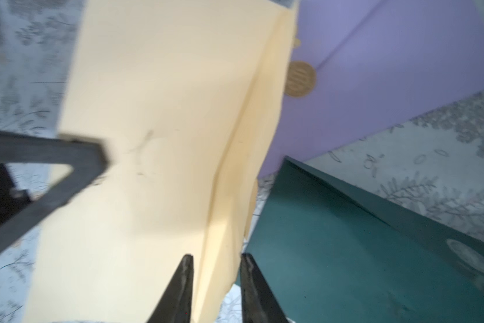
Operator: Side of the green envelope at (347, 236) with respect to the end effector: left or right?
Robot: right
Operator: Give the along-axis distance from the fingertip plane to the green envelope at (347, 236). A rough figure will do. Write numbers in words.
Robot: four centimetres
